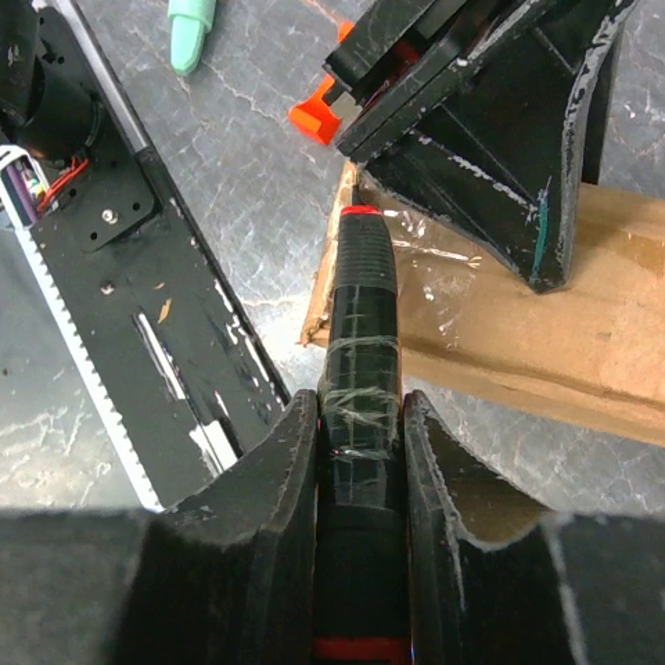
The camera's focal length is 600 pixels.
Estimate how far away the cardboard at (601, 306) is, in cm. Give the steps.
Physical span ≈ 7.9 cm
Opposite edges: (582, 424), (620, 191)
Apparent span = √((620 − 582)² + (424 − 191)²) = 236 px
Depth = focal length × physical span ÷ apparent span = 600 × 7.9 ÷ 236 = 20.1 cm
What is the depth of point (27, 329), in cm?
45.7
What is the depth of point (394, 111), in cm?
15.2
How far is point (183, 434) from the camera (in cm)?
42.3
